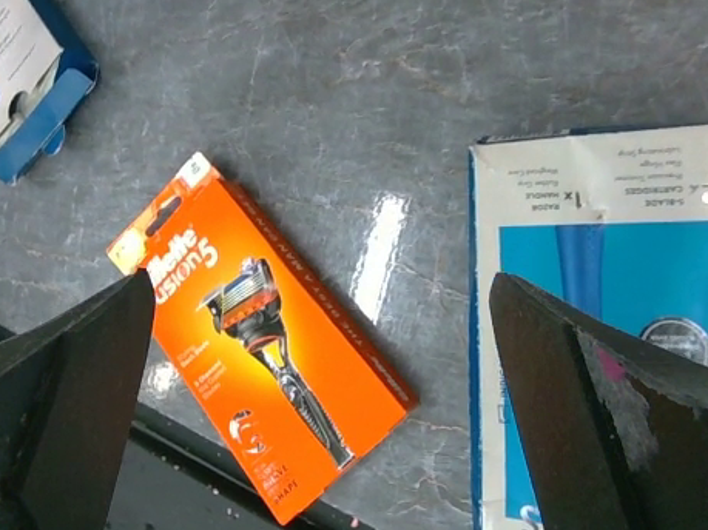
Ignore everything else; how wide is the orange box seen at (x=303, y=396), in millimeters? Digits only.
102

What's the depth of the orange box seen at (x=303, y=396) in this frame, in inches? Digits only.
13.0

